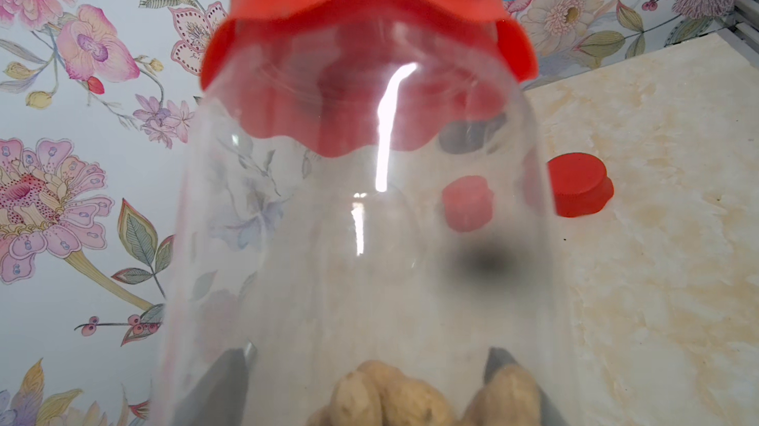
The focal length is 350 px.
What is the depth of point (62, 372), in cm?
36.3
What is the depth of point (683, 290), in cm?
28.2
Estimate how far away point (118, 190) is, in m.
0.44
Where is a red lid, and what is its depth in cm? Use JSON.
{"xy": [579, 177], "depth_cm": 37.5}
